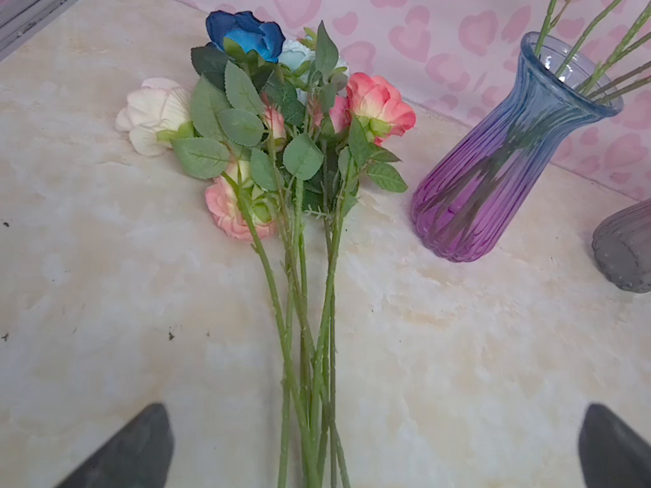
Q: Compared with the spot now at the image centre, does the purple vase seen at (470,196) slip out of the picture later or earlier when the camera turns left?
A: Earlier
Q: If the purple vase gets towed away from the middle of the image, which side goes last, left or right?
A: Left
